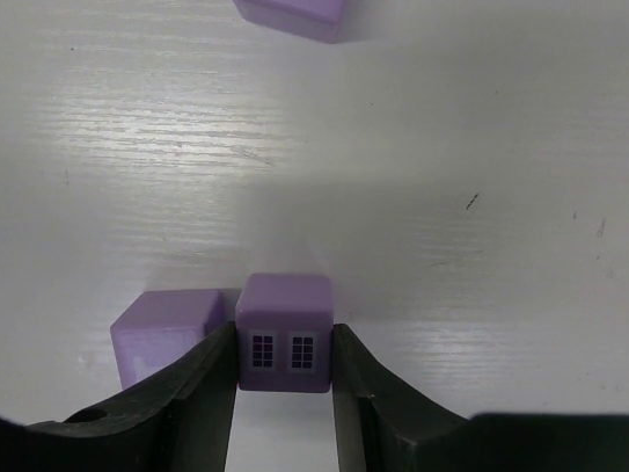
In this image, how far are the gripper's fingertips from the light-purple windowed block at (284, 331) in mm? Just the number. 14
